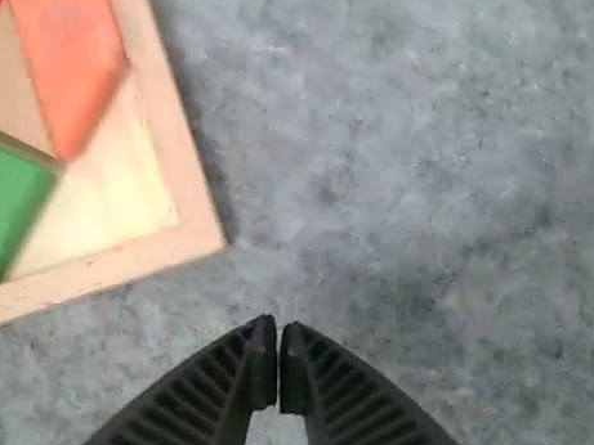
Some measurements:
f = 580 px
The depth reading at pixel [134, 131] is 0.170 m.
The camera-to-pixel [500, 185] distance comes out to 0.172 m.
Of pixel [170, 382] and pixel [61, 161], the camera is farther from pixel [61, 161].
